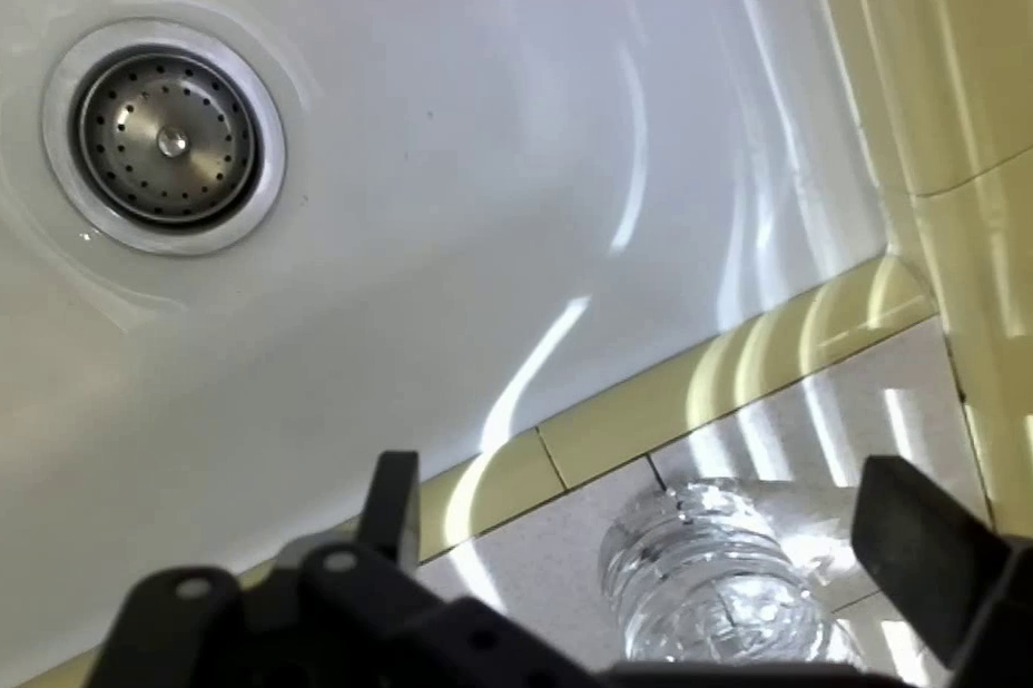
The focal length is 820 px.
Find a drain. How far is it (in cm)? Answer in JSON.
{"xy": [160, 114], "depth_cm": 39.9}
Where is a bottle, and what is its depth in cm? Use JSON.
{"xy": [710, 598], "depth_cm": 24.4}
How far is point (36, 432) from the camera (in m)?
0.43
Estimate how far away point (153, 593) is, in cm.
10.6
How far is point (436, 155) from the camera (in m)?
0.40
